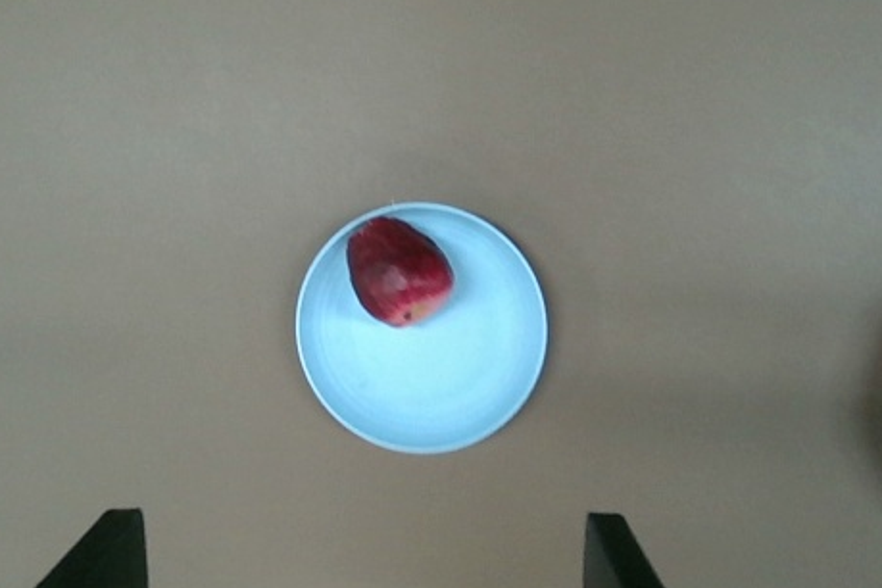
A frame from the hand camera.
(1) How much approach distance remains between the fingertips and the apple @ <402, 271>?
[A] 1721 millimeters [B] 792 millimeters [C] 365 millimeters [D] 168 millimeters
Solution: C
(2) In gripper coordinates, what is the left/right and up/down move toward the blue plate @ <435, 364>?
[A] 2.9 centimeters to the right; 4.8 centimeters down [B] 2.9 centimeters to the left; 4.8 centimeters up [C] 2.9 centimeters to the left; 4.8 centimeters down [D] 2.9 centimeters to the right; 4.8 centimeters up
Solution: A
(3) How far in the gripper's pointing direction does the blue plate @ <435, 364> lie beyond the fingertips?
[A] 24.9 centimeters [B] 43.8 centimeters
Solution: B
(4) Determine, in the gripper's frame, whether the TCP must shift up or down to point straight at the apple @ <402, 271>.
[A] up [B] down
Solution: A
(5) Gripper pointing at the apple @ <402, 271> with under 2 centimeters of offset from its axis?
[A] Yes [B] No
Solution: B
